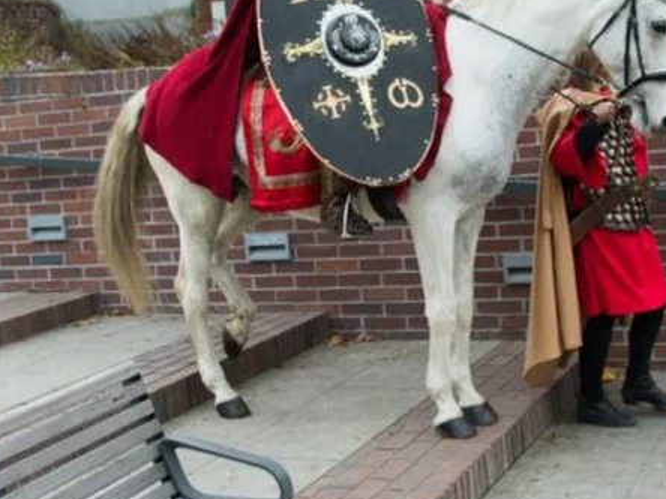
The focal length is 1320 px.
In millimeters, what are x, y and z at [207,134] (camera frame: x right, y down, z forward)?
(-529, -491, 5604)

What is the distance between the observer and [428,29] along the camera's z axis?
5.21 metres

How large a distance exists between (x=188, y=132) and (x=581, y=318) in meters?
1.84

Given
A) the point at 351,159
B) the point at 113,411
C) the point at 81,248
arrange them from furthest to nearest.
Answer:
1. the point at 81,248
2. the point at 351,159
3. the point at 113,411

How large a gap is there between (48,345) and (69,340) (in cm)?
14

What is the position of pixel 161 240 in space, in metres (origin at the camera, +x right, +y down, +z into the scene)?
(-1.01, -0.06, 7.90)

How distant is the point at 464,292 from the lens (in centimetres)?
542

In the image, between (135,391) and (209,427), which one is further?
(209,427)

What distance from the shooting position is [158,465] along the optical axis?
378 centimetres

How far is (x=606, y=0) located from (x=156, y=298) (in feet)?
12.5

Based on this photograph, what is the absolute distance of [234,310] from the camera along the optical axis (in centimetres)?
625

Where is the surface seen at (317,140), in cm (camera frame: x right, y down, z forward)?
(-6, -42, 506)

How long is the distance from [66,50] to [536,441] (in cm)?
582

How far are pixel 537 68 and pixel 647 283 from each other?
1.04 m

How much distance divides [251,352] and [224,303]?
139 centimetres

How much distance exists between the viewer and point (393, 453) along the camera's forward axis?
16.8 feet

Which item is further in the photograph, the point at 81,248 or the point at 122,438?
the point at 81,248

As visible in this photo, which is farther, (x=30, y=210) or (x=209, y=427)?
(x=30, y=210)

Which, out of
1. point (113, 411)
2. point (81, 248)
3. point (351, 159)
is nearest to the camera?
point (113, 411)

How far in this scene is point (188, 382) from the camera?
6.07 metres

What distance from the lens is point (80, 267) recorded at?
323 inches

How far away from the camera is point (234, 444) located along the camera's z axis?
5434 mm

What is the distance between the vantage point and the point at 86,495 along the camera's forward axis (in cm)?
342
